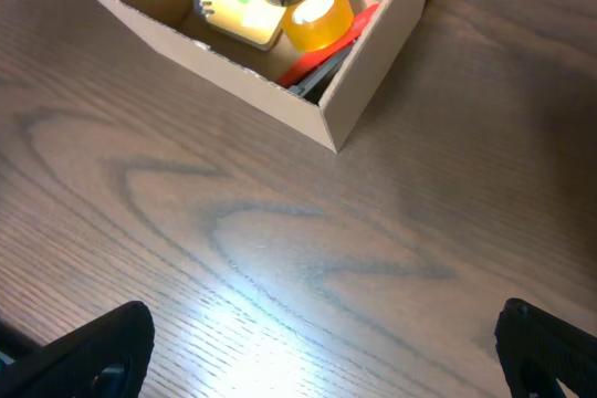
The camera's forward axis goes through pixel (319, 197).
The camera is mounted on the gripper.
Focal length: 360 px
camera frame (x right, y down, z forward): where is the yellow tape roll relative to the fingertip point, in inches?
Answer:
(0.0, -6.4, 6.4)
